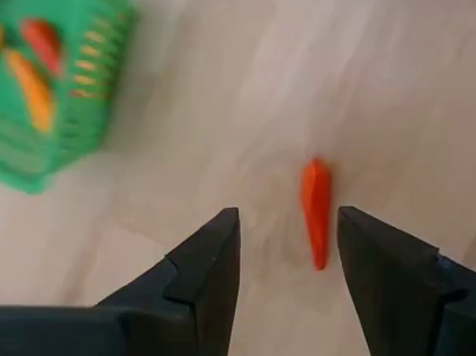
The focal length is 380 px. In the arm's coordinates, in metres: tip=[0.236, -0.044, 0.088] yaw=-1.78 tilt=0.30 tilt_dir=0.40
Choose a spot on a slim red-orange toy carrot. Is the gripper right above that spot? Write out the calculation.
Slim red-orange toy carrot: pixel (316, 174)
Where the gripper would land: (301, 181)
Gap right in the image ≈ 0.007 m
Gap up in the image ≈ 0.005 m
Image right, in the arm's axes = (cos(yaw), sin(yaw)) = (cos(-1.78), sin(-1.78)) = (-0.208, -0.978)
Image up, in the arm's axes = (-sin(yaw), cos(yaw)) = (0.978, -0.208)
Move = gap right * image right + gap up * image up = 0.007 * (-0.208, -0.978) + 0.005 * (0.978, -0.208) = (0.003, -0.008) m
Goal = tip + move = (0.236, -0.044) + (0.003, -0.008) = (0.239, -0.052) m
Length of the move = sqrt(0.003^2 + (-0.008)^2) = 0.009 m
Lined up (within 0.02 m)? 0.009 < 0.02, so yes
